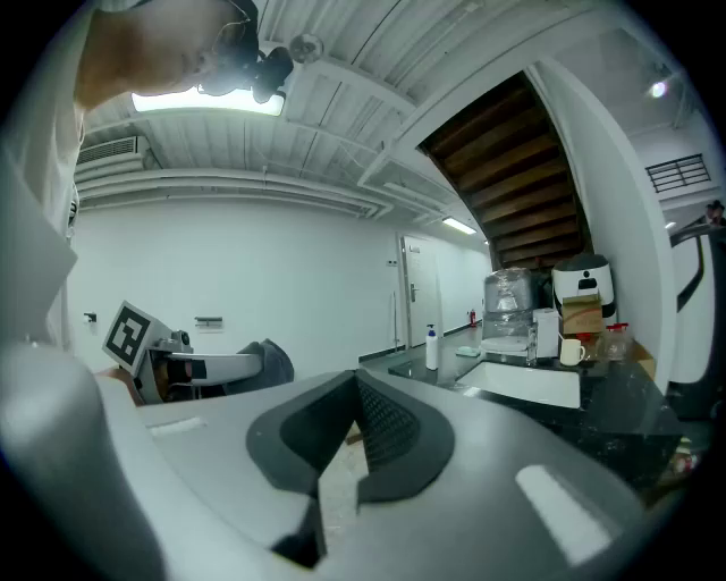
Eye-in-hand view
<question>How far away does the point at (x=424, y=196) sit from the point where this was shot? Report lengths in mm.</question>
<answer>2245 millimeters</answer>
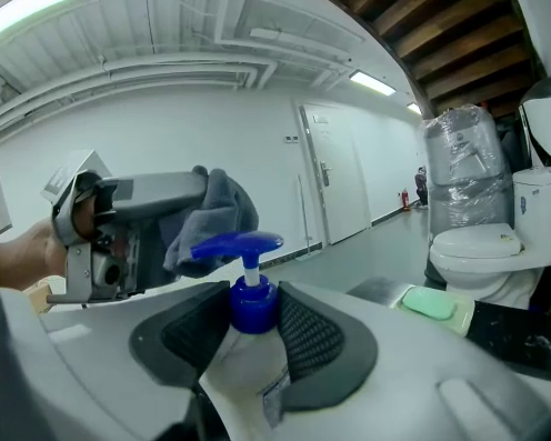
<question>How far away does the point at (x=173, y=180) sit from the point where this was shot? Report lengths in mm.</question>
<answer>116 millimeters</answer>
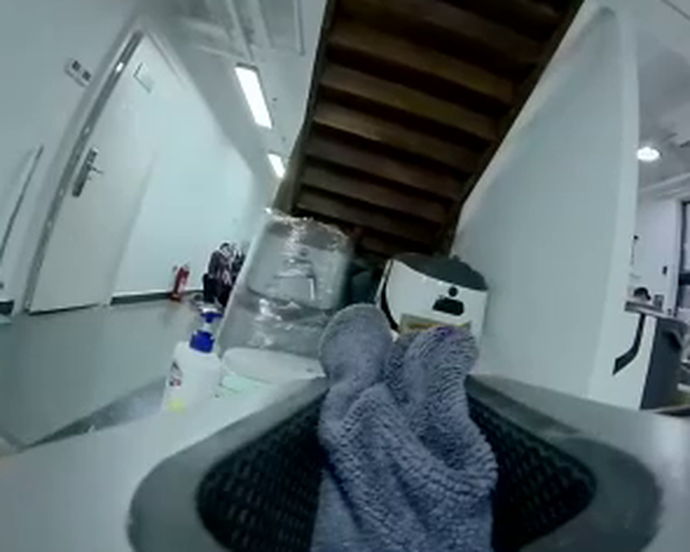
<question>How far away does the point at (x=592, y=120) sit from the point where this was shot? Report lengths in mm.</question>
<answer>1237 millimeters</answer>
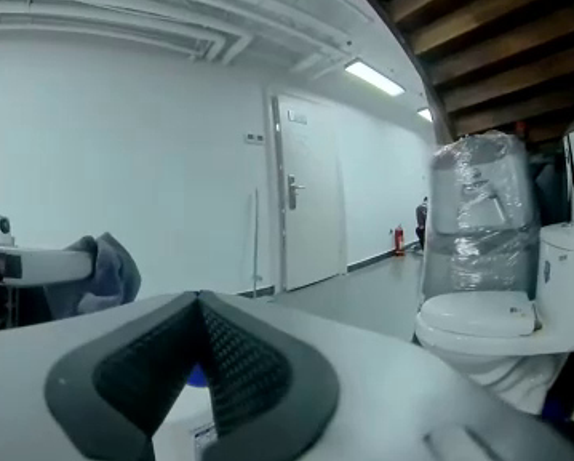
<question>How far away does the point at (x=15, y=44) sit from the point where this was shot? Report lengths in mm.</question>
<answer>677 millimeters</answer>
